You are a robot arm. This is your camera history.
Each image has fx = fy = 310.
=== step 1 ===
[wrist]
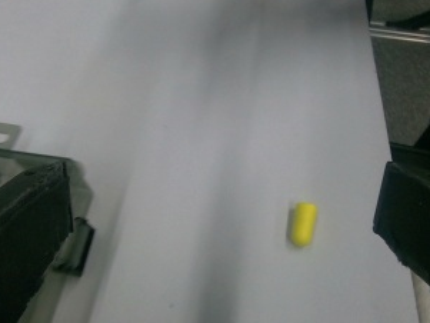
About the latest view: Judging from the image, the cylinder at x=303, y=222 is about 2.4 cm long.
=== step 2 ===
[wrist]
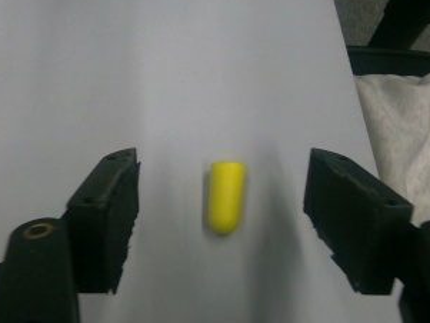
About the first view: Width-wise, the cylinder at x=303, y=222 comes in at 1.3 cm.
